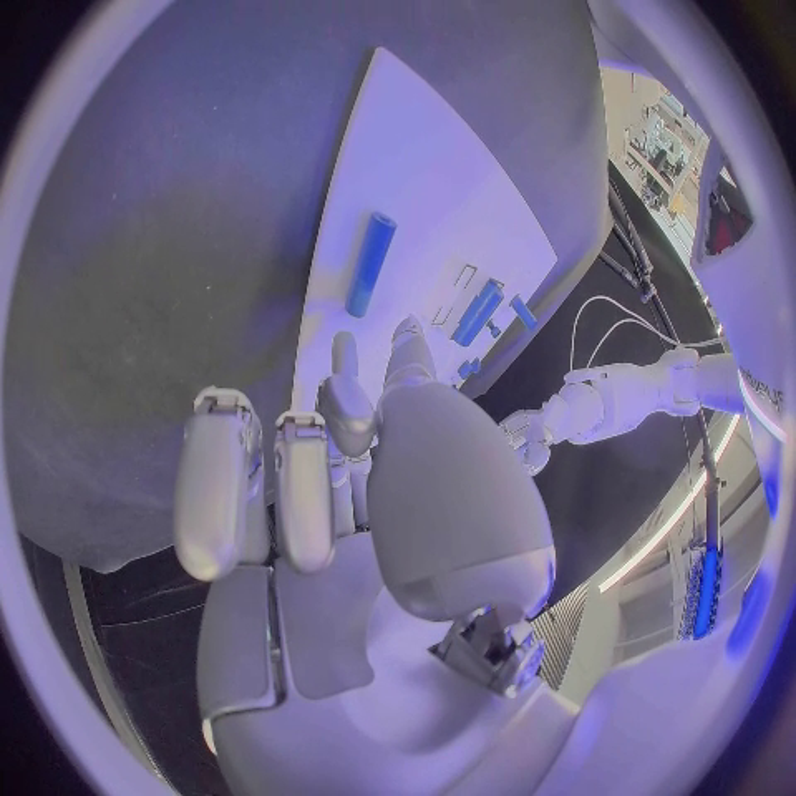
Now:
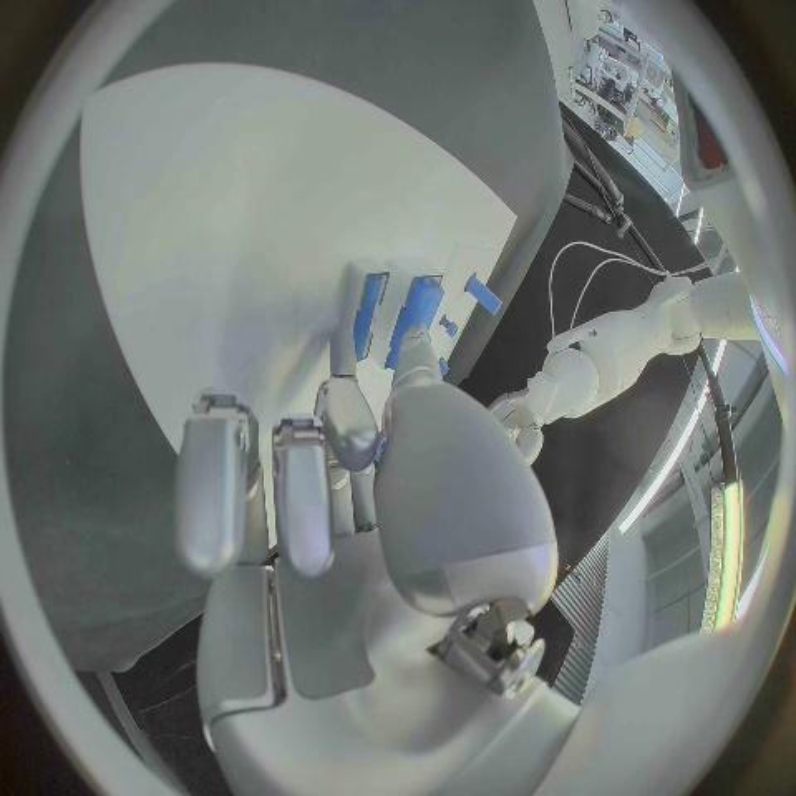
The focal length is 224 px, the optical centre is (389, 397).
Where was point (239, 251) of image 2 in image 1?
[415, 214]
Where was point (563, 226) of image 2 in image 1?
[594, 278]
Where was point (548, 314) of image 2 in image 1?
[569, 351]
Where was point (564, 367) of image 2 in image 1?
[576, 397]
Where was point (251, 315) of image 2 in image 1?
[401, 257]
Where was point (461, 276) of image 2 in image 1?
[511, 291]
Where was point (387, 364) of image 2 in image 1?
[455, 335]
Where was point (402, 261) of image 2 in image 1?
[482, 264]
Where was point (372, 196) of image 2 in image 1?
[481, 216]
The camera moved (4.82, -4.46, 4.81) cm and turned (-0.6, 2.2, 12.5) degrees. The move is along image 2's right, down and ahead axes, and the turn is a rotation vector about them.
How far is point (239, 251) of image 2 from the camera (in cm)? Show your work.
In image 1: (415, 214)
Lens distortion: too large to triangulate
Estimated depth ~ 6.7 cm
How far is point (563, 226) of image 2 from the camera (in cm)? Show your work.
In image 1: (594, 278)
Lens distortion: too large to triangulate
Estimated depth ~ 48.0 cm
